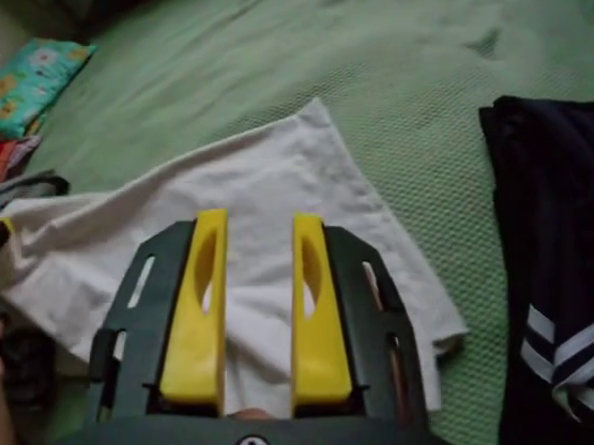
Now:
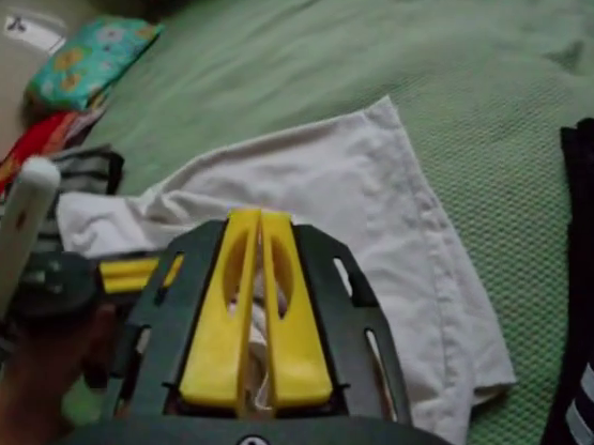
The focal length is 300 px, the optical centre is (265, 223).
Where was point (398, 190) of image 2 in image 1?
[334, 182]
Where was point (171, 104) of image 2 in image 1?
[110, 124]
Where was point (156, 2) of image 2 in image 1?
[87, 22]
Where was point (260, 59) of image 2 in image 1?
[194, 73]
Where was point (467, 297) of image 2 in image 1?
[409, 266]
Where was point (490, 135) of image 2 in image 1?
[414, 122]
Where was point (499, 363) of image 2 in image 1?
[449, 317]
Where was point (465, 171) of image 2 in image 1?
[393, 157]
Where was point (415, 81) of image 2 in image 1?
[342, 81]
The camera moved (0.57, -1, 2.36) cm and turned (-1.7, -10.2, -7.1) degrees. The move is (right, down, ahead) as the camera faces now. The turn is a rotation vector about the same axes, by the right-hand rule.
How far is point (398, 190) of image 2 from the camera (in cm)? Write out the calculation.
Same point in image 1: (334, 182)
Lens distortion: too large to triangulate
Depth by eye ≈ 31.8 cm
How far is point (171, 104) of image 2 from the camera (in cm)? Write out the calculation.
Same point in image 1: (110, 124)
Lens distortion: too large to triangulate
Depth by eye ≈ 69.5 cm
